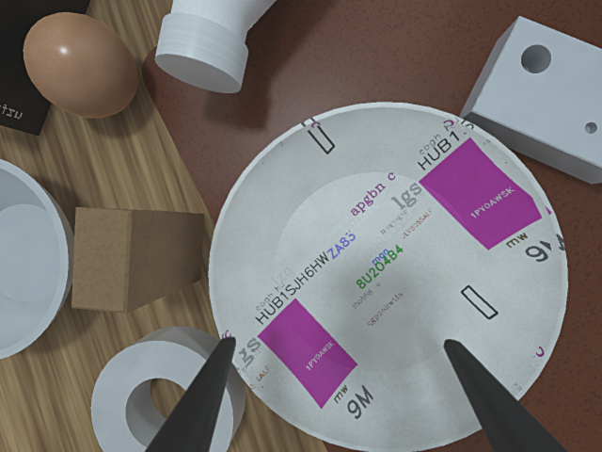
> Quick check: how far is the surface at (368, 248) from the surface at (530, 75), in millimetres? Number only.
89
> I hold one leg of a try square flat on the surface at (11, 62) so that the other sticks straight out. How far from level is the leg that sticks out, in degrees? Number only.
0
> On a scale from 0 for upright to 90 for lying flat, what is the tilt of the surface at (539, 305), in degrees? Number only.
50
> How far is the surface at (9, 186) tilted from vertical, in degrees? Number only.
38
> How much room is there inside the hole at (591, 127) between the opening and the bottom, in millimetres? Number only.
3
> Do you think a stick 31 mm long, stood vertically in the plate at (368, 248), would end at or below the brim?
no
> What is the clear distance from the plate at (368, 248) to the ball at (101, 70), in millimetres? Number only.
61
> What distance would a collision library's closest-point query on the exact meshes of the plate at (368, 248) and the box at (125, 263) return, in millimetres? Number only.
11
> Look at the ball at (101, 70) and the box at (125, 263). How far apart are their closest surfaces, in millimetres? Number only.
45
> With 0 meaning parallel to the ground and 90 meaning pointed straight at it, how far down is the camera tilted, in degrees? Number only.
84
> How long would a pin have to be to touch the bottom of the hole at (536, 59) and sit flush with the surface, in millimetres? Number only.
14
